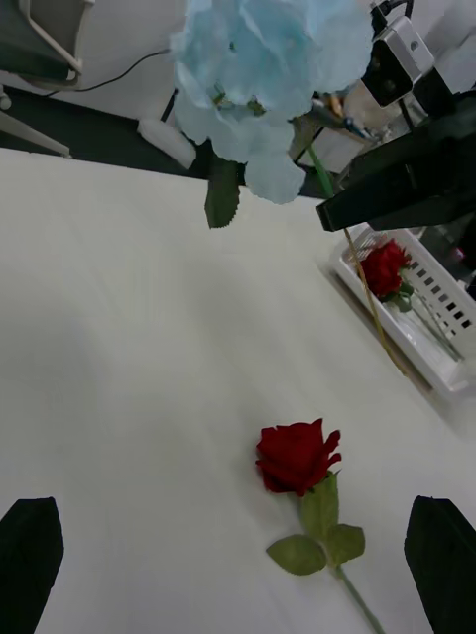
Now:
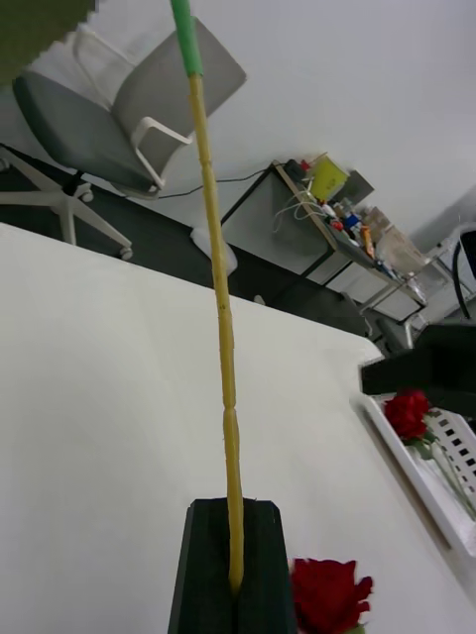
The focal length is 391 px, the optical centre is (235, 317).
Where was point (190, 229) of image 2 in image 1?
[136, 122]
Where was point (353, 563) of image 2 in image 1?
[320, 420]
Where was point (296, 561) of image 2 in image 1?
[262, 430]
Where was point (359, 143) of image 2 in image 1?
out of view
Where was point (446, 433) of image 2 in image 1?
[425, 283]
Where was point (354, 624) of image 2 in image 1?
[324, 475]
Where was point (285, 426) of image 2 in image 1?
[244, 303]
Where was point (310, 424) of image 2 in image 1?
[275, 297]
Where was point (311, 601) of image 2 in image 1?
[280, 464]
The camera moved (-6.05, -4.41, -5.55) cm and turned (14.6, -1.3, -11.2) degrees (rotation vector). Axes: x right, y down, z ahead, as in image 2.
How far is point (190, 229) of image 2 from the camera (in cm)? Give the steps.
Same point in image 1: (136, 122)
Lens distortion: small
Without the rotation = (136, 122) rotated by (-14.6, 1.3, 11.2) degrees = (181, 222)
Parallax in x = 181 - 190 = -9 px, too small to triangulate
Depth by eye ≈ 260.4 cm
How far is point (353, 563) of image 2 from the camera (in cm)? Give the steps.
Same point in image 1: (320, 420)
Lens distortion: small
Without the rotation = (320, 420) rotated by (-14.6, 1.3, 11.2) degrees = (305, 555)
Parallax in x = 305 - 353 = -48 px
Pixels from centre = 305 - 235 = 70 px
Depth = (focal length * move right - pixels from centre * move ahead) / parallax = (391 * (-6.05) - 70 * (-5.55)) / (-48) = (-2365.55 - (-388.5)) / (-48) = -1977.05 / (-48) = 41.2 cm
